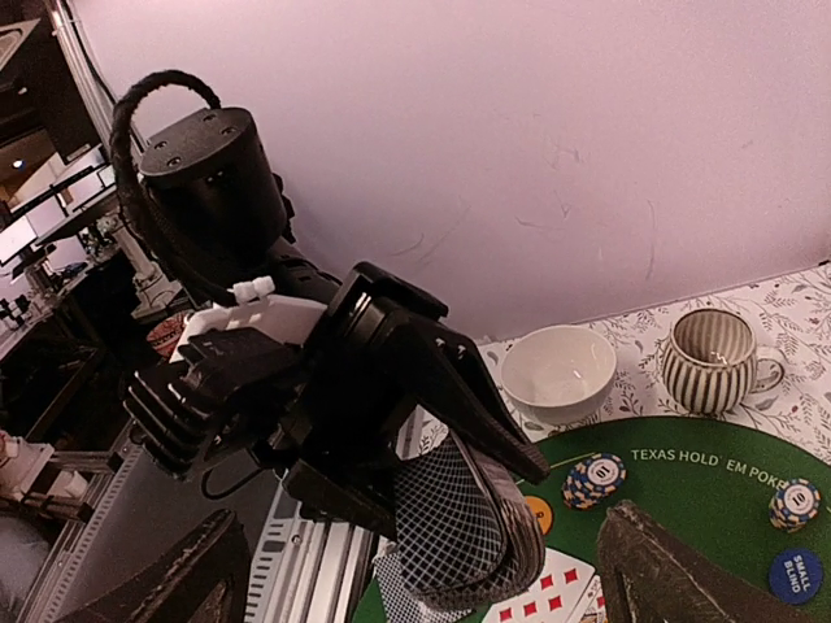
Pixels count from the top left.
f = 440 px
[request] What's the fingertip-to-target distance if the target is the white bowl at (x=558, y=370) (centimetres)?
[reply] 39.4 centimetres in a straight line.
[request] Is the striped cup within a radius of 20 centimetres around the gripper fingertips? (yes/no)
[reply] No
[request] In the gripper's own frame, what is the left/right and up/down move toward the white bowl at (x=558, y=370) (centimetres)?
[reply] The gripper should go 15.2 centimetres right and 16.7 centimetres down.
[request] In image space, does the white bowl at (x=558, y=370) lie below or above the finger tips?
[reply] The white bowl at (x=558, y=370) appears above the finger tips in the frame.
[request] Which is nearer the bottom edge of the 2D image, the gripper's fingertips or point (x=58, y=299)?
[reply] The gripper's fingertips are closer to the bottom edge than point (x=58, y=299).
